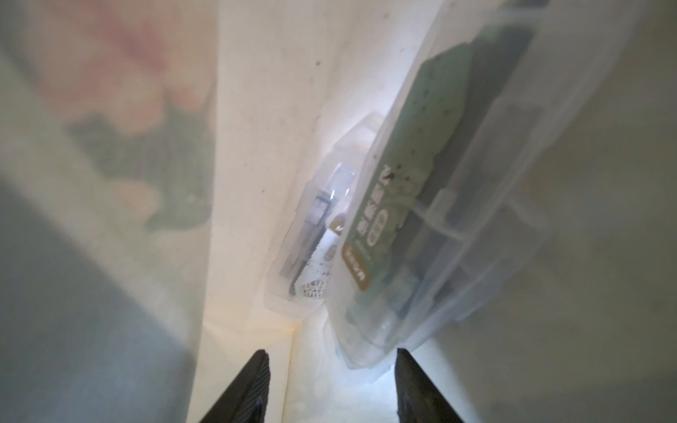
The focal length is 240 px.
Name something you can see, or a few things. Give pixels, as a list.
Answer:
- smaller clear case [319,234]

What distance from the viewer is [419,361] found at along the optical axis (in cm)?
12.9
